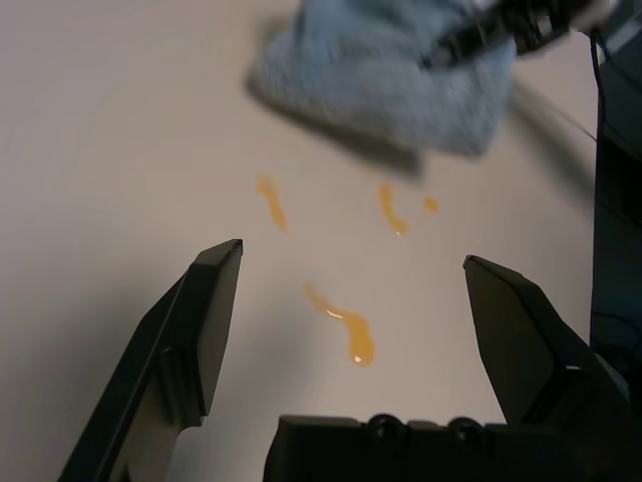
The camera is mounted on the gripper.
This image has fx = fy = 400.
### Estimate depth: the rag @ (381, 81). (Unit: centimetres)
25.1cm

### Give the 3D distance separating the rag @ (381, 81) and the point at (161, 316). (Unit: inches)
8.6in

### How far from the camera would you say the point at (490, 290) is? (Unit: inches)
4.2in

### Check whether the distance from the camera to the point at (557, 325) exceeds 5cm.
yep

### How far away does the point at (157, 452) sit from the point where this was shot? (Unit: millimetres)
73mm

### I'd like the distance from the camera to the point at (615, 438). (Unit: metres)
0.068m

